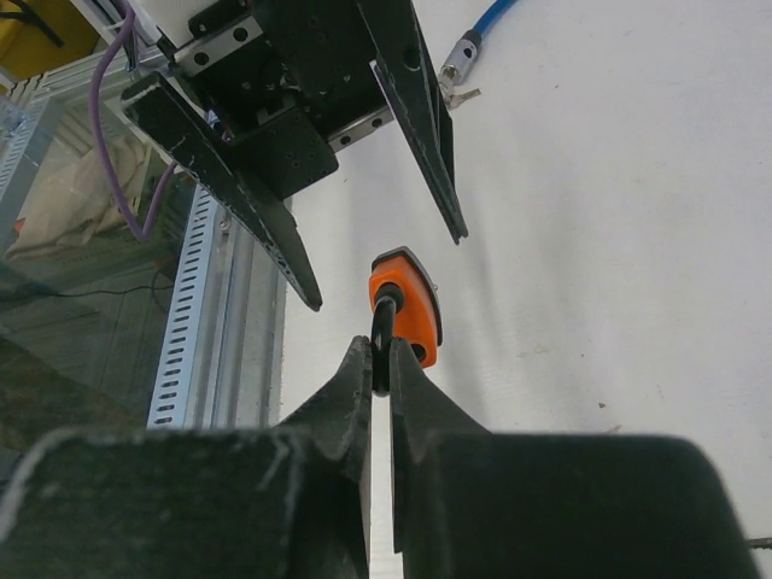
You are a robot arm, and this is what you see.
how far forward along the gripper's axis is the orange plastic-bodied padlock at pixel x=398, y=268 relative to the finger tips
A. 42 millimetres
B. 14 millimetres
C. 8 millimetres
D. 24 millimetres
A.
